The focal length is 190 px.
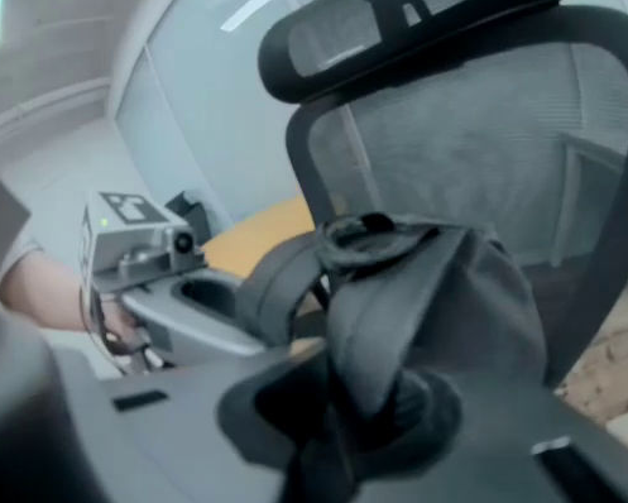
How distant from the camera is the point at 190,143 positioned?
110.5 cm

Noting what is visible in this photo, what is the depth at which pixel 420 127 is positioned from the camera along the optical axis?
18.1cm

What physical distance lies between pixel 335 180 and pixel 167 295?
0.982ft

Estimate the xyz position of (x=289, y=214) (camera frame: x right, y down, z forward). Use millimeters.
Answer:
(-99, -151, 768)

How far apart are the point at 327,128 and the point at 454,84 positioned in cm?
20.2

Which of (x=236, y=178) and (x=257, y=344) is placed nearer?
(x=257, y=344)

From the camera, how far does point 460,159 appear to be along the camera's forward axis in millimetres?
165

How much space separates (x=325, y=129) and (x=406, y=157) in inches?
6.12

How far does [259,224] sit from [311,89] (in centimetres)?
69.0

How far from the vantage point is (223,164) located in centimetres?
111.3

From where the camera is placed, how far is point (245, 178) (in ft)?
3.641

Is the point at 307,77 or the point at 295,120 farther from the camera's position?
the point at 295,120

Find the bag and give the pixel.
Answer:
[461, 307]

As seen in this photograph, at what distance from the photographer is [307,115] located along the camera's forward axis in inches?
11.84

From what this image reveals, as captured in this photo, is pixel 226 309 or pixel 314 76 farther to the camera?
pixel 314 76

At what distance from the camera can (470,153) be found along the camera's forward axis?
153 mm

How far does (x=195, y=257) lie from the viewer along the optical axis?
159mm

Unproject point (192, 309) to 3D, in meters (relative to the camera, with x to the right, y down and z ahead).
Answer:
(-0.071, 0.033, 0.102)
